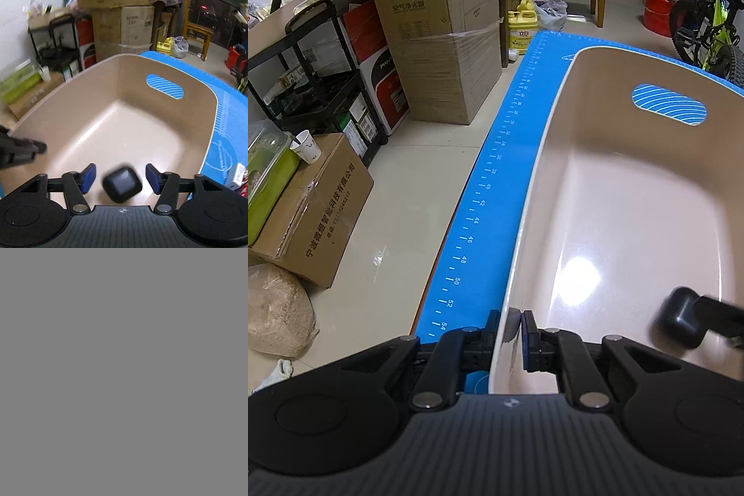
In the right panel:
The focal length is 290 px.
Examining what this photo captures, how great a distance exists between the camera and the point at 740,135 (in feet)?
0.587

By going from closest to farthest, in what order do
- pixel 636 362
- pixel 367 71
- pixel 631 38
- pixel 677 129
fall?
1. pixel 636 362
2. pixel 677 129
3. pixel 367 71
4. pixel 631 38

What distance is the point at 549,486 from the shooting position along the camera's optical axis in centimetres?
3.4

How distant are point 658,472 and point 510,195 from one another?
0.240 metres

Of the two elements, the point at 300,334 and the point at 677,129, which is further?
the point at 300,334

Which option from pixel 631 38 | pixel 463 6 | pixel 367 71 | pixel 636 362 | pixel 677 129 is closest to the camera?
pixel 636 362

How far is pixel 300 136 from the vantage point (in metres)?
0.574

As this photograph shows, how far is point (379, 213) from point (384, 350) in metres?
0.813

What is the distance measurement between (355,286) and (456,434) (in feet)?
2.552

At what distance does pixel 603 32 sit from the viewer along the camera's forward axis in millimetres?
1280

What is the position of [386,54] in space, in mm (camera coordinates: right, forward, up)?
(-373, 724, 632)

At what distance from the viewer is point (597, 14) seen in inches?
49.80

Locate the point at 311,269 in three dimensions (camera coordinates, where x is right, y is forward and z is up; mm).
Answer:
(-491, 634, -57)

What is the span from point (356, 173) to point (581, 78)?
74.8cm

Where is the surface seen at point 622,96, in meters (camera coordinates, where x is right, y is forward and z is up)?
(0.114, 0.215, 0.139)

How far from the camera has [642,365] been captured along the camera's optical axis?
0.233ft

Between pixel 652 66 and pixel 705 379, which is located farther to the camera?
pixel 652 66

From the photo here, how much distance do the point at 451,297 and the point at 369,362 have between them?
0.150 m

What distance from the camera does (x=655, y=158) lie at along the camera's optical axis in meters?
0.257

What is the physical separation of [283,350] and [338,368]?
78.6 centimetres

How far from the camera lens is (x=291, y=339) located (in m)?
0.577

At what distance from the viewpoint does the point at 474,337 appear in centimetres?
10.1
